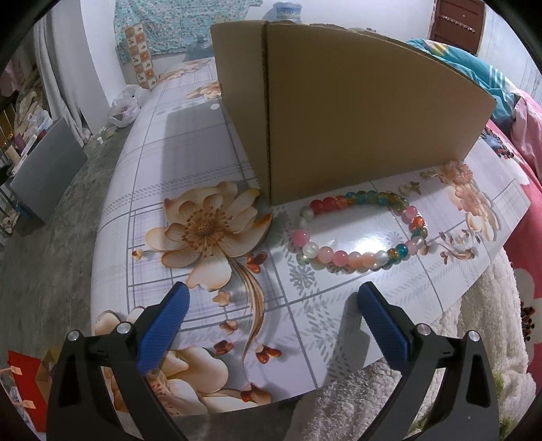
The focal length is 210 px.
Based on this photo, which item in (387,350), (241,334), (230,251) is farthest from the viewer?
(230,251)

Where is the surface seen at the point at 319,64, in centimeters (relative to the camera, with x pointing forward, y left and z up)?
(6.6, -2.0, 6.8)

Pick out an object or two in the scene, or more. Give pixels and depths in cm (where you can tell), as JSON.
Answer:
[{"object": "grey panel", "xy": [47, 166]}, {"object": "open cardboard box", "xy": [356, 112], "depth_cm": 9.2}, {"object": "flower-patterned table", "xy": [190, 142], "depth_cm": 18.8}]

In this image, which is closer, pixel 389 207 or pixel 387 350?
pixel 387 350

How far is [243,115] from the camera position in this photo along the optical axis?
0.437 ft

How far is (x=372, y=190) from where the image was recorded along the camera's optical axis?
14.9 centimetres

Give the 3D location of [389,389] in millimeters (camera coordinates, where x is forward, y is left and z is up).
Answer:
(93, -81, -110)

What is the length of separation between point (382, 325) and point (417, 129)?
0.445 ft

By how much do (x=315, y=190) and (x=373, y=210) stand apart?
4.8 centimetres

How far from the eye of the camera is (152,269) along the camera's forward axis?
11.7 centimetres

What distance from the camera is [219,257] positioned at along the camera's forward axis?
125mm

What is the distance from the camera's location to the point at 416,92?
8.4 cm

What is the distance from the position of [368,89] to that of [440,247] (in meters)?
0.13

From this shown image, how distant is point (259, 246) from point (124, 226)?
0.360 ft

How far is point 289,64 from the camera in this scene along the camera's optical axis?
64mm

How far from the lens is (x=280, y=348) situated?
0.10m

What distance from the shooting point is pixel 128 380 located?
0.127 ft
